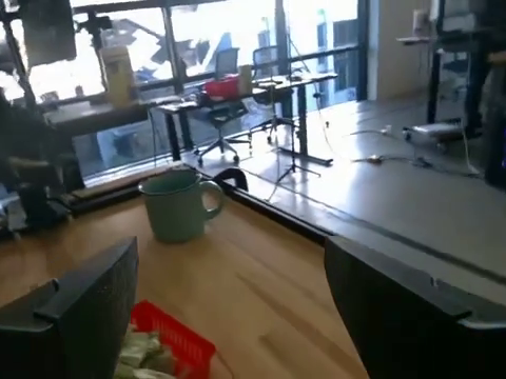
<question>How big is the gap between the gripper tips and the red basket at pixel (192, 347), in centimeters?</question>
<answer>25.1 cm</answer>
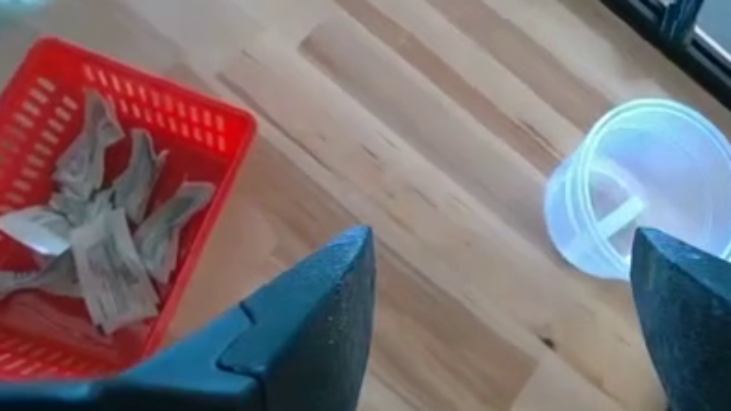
<question>How big is the gap between the gripper tips and the red basket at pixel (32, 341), in centimeters?</question>
<answer>30.7 cm</answer>
